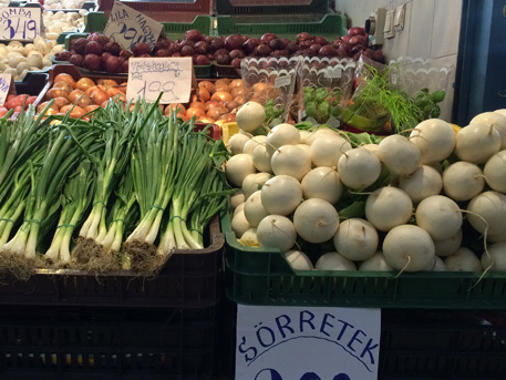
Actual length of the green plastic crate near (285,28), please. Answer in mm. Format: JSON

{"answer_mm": 528}

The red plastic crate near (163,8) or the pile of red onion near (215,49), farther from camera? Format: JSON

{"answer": "red plastic crate"}

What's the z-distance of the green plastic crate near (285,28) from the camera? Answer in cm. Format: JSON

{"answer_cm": 326.3}

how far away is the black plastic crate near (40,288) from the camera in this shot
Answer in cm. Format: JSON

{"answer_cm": 134.8}

